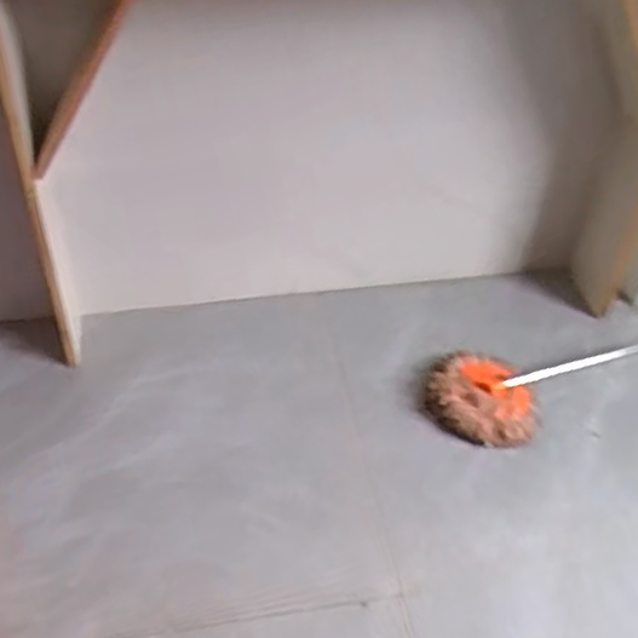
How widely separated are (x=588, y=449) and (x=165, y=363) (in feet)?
2.875

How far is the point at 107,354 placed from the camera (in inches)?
64.34

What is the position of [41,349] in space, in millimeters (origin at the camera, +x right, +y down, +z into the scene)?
(-588, 63, 1627)

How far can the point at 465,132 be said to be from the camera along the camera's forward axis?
1633 millimetres

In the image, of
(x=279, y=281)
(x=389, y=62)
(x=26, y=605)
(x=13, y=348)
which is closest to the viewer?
(x=26, y=605)

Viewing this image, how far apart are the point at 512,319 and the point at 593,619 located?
67.0cm

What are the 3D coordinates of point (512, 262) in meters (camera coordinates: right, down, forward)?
(0.471, -0.139, 1.861)

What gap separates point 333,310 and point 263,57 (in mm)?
627

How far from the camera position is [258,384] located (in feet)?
5.328

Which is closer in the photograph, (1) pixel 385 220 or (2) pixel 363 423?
(2) pixel 363 423

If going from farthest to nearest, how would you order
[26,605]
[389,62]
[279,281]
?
[279,281]
[389,62]
[26,605]

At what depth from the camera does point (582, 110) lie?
152.9 cm

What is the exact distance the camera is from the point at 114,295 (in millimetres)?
1700

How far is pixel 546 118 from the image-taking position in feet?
5.149

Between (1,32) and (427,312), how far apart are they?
104.9 cm

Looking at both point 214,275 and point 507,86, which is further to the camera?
point 214,275

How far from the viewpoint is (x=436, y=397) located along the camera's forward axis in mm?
1549

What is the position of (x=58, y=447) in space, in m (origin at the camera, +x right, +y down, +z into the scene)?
(-0.496, 0.244, 1.471)

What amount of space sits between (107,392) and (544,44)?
3.581 ft

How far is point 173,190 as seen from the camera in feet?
5.126

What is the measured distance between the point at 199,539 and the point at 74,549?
8.40 inches

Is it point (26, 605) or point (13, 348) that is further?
point (13, 348)

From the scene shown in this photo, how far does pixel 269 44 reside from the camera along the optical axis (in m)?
1.333
